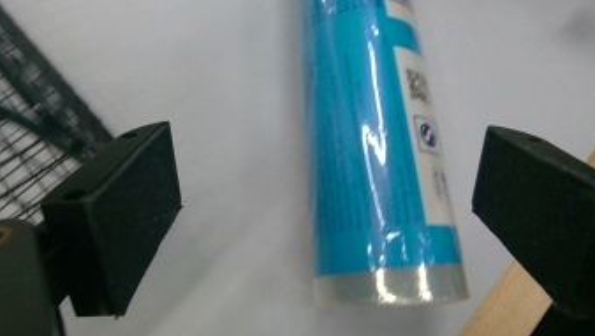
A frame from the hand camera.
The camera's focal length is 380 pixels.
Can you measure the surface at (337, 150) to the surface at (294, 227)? Approx. 5.6 cm.
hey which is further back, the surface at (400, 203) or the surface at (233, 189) The surface at (233, 189).
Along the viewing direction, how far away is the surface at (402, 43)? Approx. 16.1 cm.
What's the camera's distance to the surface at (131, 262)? Approx. 8.1 cm.
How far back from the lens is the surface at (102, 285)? Approx. 7.3 cm.
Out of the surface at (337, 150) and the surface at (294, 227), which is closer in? The surface at (337, 150).
